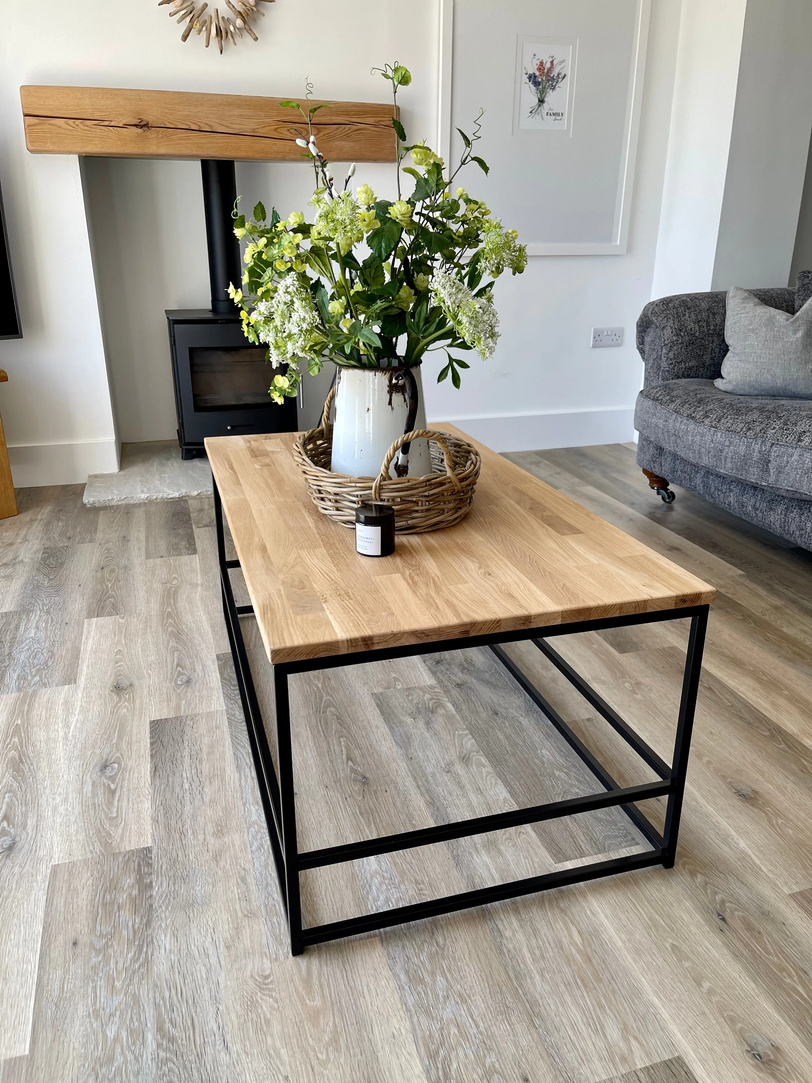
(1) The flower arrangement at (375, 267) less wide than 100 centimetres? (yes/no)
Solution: Yes
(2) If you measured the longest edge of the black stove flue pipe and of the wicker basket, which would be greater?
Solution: The black stove flue pipe
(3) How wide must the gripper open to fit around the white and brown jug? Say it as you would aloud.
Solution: Seventeen centimetres
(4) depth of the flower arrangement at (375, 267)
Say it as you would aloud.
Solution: Two hundred one centimetres
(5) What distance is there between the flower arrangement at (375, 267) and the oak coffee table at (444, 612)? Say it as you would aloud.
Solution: Sixty-seven centimetres
